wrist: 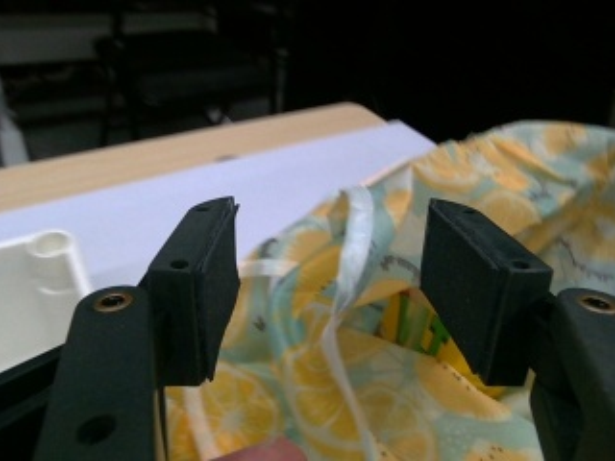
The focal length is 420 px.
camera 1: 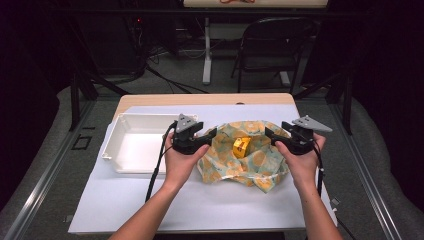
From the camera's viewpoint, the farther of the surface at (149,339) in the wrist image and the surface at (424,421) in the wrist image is the surface at (424,421) in the wrist image.
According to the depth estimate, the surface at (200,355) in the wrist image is 76 mm from the camera.
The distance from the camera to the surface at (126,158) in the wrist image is 413 mm.
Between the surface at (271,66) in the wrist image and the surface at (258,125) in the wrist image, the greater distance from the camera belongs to the surface at (271,66) in the wrist image.
